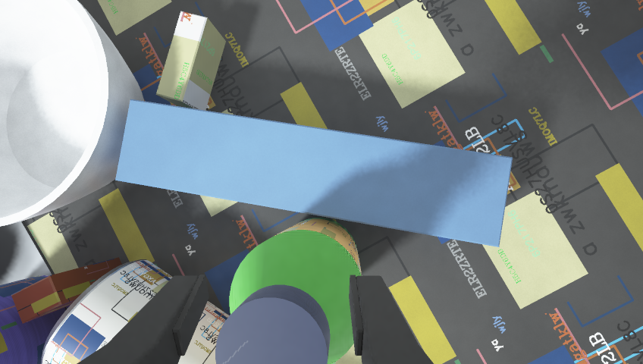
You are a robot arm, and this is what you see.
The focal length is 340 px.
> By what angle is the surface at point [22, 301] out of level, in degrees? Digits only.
0
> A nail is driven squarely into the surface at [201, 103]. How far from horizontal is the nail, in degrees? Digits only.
0
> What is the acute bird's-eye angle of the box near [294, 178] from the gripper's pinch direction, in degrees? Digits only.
9
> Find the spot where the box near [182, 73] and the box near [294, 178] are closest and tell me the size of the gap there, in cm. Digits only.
0.8
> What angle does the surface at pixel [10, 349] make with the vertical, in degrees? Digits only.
0
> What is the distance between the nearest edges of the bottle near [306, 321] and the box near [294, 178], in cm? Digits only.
0.5
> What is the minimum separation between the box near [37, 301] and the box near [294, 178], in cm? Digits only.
6.5
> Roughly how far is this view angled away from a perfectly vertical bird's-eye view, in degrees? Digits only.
5
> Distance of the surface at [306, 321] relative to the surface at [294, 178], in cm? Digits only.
9.6
